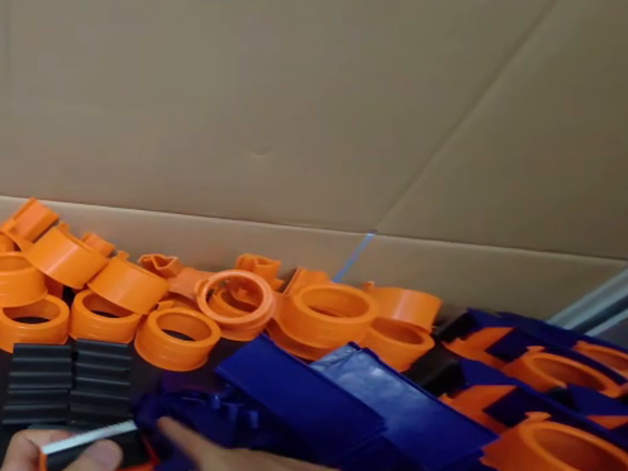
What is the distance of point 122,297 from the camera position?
1.204 feet

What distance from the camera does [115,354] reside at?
33.4cm

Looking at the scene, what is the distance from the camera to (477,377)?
48.0 cm

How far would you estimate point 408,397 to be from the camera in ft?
1.298

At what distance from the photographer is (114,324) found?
0.360 metres

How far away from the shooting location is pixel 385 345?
531 millimetres

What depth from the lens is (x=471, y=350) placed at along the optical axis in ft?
2.118

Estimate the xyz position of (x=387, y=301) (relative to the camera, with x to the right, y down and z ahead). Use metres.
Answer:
(0.076, 0.098, 0.555)

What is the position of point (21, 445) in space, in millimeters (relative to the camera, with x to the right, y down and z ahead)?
(-142, 153, 168)

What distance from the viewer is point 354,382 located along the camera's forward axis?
40.5cm

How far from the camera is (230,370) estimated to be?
347 millimetres

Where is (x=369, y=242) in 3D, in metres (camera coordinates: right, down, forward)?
(0.058, 0.013, 0.596)

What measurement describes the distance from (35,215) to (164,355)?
0.246 meters
